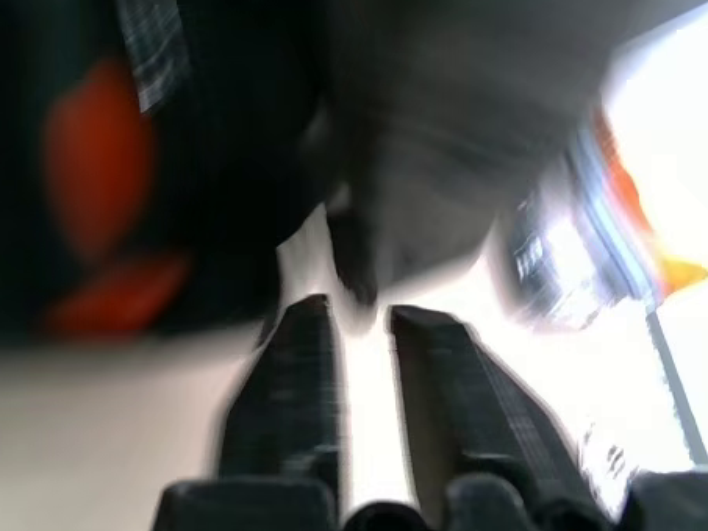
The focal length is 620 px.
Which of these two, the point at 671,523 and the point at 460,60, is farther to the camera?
the point at 460,60

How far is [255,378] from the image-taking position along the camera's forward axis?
0.270 feet

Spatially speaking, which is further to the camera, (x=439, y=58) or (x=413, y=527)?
(x=439, y=58)

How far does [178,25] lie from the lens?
0.428 ft

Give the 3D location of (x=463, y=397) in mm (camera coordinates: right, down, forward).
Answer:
(14, 16, 77)

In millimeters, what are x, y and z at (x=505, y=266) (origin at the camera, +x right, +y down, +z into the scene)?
(94, 1, 390)

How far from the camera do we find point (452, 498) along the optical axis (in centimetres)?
6.4

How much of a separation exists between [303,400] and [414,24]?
6.3cm

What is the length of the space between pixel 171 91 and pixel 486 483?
10.5 cm

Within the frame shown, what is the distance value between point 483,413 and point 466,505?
15mm

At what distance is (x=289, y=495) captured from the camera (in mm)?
62

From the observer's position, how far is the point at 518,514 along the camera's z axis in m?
0.06

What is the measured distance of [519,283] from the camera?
0.39 metres

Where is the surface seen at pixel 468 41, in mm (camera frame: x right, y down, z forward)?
(18, -36, 103)

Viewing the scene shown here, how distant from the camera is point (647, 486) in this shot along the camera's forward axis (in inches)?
2.60

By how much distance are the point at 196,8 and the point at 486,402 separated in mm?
101

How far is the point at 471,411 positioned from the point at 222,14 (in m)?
0.10

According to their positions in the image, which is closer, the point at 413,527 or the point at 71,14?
the point at 413,527

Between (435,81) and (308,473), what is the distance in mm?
71

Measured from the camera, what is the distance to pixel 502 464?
0.235ft

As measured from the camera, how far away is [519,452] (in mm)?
72
